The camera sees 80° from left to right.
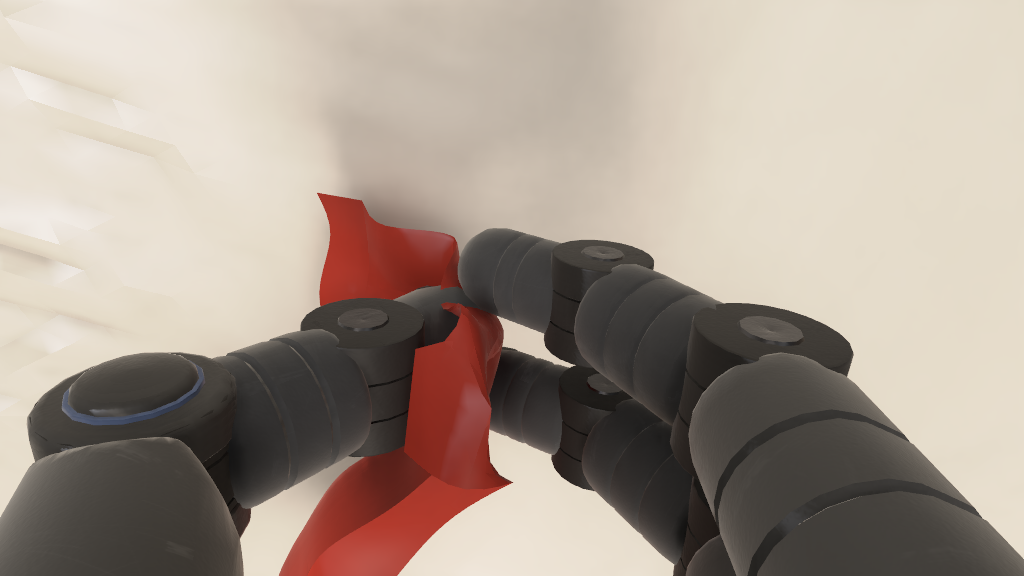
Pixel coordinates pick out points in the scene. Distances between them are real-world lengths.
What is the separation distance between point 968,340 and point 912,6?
4.95 inches

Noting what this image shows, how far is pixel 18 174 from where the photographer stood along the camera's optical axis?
0.653 ft

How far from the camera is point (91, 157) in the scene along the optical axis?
7.74 inches

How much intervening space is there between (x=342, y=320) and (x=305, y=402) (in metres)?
0.022

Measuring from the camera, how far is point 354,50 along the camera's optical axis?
18.6cm

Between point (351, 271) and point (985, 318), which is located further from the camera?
point (985, 318)

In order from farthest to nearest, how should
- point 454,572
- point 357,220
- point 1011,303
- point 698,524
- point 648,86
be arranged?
point 454,572, point 1011,303, point 648,86, point 357,220, point 698,524

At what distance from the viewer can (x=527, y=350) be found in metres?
0.228

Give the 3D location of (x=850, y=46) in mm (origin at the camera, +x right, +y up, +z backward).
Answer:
(106, 76, -191)

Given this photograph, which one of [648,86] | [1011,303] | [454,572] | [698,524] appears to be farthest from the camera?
[454,572]

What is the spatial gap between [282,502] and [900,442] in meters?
0.239

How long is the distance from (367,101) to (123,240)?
0.097m

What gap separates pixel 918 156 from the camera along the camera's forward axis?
204mm

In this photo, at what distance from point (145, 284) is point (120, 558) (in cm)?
17.2

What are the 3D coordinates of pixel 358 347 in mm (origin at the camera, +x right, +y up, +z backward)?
(-28, -11, -111)

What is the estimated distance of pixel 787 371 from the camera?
80 millimetres

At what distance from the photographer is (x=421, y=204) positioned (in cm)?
20.6

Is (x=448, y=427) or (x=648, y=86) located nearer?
(x=448, y=427)

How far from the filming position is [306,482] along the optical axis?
0.813 ft

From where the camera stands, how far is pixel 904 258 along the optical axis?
0.714 feet

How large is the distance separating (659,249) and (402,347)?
12.5cm

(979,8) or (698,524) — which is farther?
(979,8)

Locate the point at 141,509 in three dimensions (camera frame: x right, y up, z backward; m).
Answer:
(-0.042, -0.025, -0.069)
